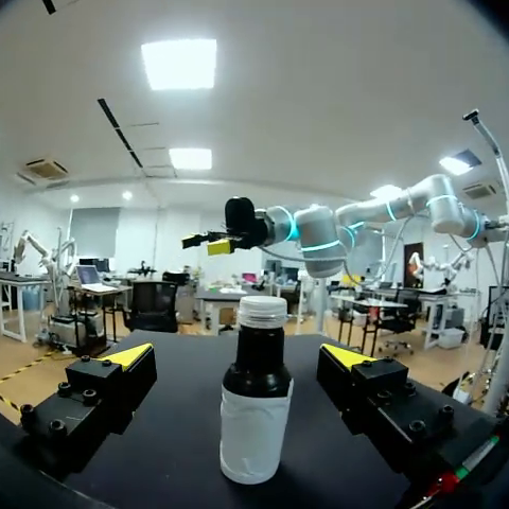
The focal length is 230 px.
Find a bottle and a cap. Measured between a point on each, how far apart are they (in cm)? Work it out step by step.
Bottle: at (257, 382), depth ≈ 15.9 cm
Cap: at (261, 312), depth ≈ 16.4 cm
Offset in the image plane ≈ 5.8 cm
Depth offset = 16.4 − 15.9 = 0.5 cm
Distance = √(offset in the image plane² + depth offset²) = √(5.8² + 0.5²) = 5.8 cm
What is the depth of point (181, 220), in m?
4.213
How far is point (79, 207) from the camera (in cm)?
400.1
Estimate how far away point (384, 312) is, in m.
2.774
